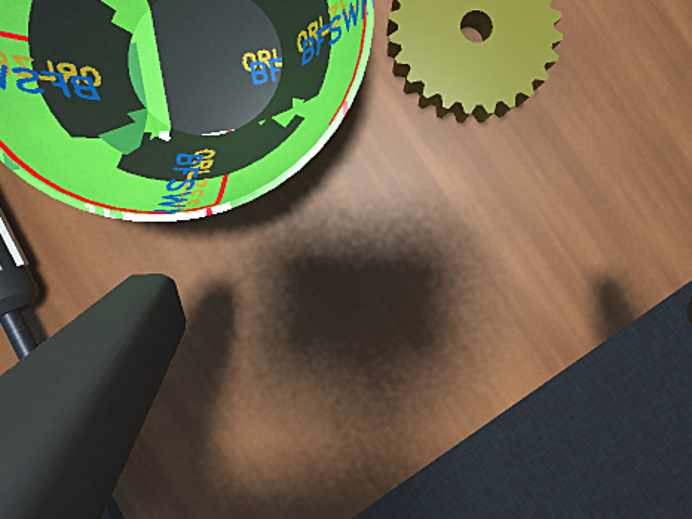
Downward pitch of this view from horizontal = 87°
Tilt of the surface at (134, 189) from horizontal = 56°
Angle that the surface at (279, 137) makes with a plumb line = 37°
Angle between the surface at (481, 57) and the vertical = 90°
